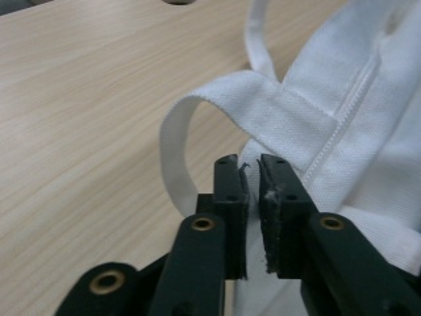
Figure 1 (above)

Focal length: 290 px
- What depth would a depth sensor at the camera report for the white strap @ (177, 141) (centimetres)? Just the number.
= 16.3
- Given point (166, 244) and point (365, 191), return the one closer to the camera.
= point (365, 191)
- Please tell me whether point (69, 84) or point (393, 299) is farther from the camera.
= point (69, 84)
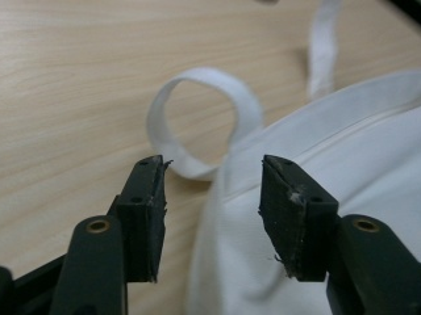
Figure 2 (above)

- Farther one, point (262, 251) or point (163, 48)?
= point (163, 48)
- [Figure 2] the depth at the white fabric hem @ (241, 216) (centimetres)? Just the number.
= 16.8
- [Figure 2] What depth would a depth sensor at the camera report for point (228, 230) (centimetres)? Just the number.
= 16.1
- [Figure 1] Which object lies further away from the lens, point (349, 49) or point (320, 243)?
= point (349, 49)
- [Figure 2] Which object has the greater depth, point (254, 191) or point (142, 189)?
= point (254, 191)
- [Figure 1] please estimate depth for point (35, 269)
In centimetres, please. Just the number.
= 16.2
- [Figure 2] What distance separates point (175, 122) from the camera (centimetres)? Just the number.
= 19.3
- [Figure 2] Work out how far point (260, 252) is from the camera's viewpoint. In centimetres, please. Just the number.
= 15.9
